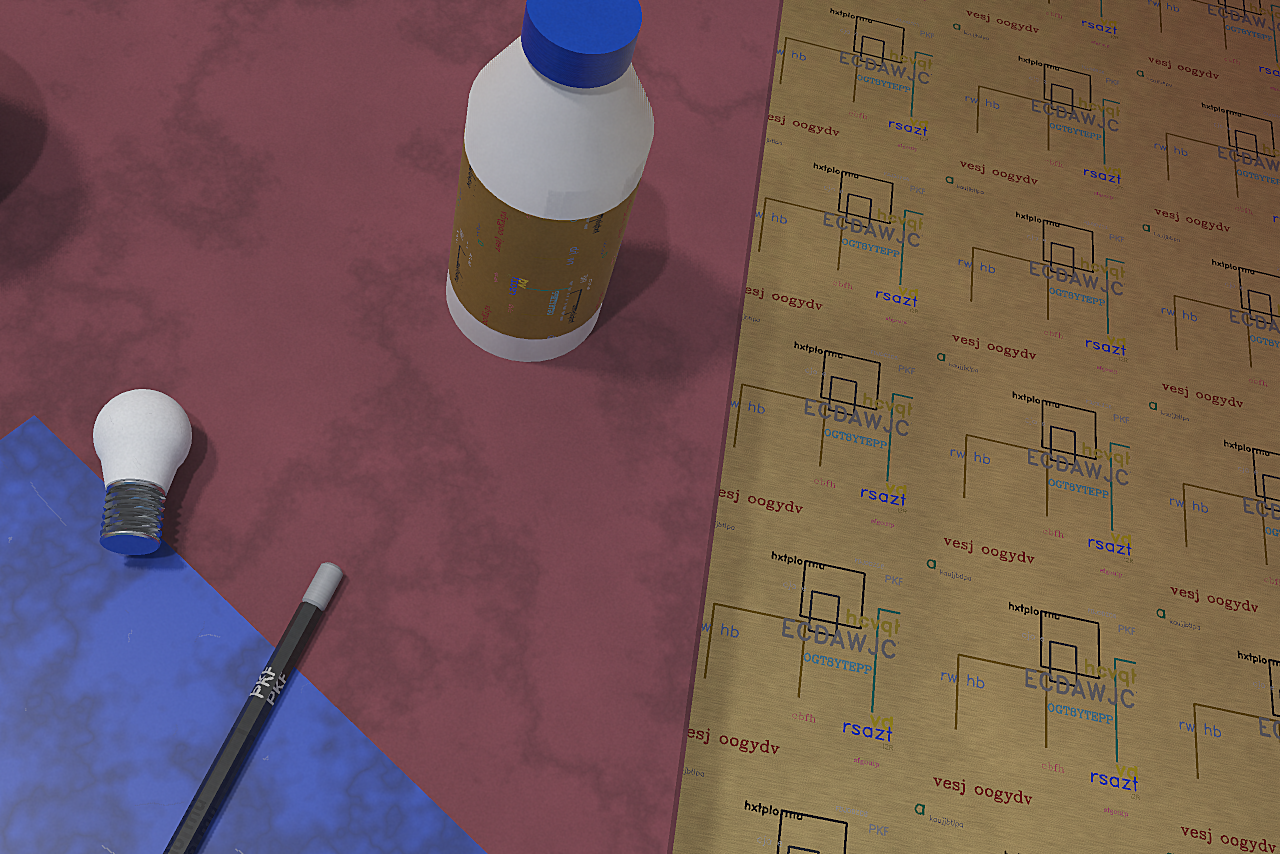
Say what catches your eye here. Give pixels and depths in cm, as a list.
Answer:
- bottle (548, 178): 37.8 cm

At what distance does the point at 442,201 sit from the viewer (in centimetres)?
48.7

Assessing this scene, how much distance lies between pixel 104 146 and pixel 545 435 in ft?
0.594

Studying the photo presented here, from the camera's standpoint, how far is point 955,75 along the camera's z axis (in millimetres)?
1608

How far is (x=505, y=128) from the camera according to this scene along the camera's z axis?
14.77 inches

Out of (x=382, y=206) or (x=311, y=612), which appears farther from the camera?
(x=382, y=206)

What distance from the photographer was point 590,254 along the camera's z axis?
415mm

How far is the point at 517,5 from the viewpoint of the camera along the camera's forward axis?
53.5cm

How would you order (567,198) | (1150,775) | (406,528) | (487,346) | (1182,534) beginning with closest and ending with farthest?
(567,198) → (406,528) → (487,346) → (1150,775) → (1182,534)

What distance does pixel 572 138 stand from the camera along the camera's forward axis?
37.2cm

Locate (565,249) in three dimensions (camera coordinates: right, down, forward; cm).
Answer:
(-2.2, -5.2, 40.6)

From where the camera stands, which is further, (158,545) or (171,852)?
(158,545)

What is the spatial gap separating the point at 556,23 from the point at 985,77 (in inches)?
53.82

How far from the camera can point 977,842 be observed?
47.17 inches

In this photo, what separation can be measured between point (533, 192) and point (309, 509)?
0.405ft

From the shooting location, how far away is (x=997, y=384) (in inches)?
55.95

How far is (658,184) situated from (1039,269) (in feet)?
3.551

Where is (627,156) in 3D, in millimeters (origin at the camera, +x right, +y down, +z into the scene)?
(-3, -75, 384)
